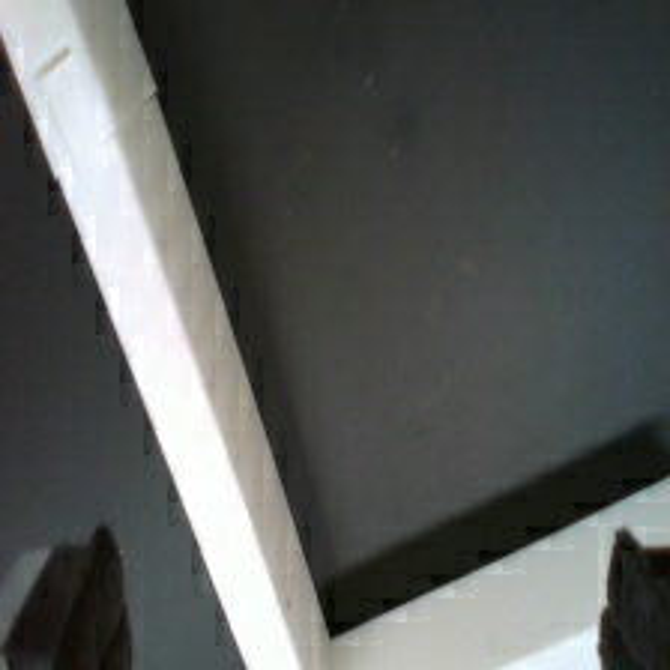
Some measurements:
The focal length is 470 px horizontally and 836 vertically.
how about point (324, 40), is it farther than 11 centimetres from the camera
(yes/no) Yes
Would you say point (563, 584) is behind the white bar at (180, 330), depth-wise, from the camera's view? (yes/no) Yes
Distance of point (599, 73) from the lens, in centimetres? Roughly 15.2 centimetres
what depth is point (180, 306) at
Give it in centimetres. Roughly 14.9 centimetres
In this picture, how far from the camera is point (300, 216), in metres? Roughly 0.167 metres
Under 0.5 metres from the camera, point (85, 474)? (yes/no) Yes
